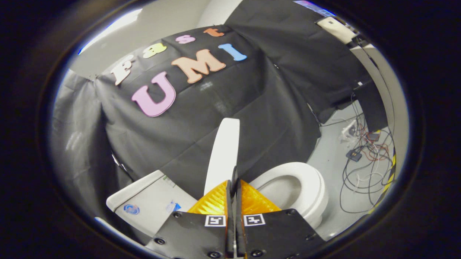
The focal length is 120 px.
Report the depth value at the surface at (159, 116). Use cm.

Maybe 66.9 cm.

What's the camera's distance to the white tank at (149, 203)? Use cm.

25.8 cm or so.

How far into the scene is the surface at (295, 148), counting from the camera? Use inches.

Depth: 35.2 in.

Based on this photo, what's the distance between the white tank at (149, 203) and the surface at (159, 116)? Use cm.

I'd say 57.9 cm.

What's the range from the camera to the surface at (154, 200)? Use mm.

The depth is 295 mm.

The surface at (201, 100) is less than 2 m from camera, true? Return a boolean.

True

